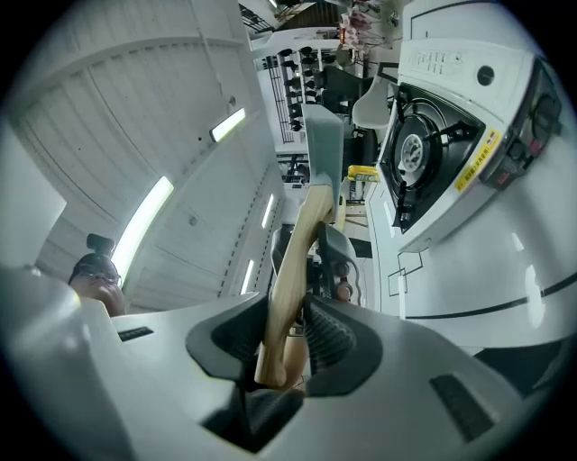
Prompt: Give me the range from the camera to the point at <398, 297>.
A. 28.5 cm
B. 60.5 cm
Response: A

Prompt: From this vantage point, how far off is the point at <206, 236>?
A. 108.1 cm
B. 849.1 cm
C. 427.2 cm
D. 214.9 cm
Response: D

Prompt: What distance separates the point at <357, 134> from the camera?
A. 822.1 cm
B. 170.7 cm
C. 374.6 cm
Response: B

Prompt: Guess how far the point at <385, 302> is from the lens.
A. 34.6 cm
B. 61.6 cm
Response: A

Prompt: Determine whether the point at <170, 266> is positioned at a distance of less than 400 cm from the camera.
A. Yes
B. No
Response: A

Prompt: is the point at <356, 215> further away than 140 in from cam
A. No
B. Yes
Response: A

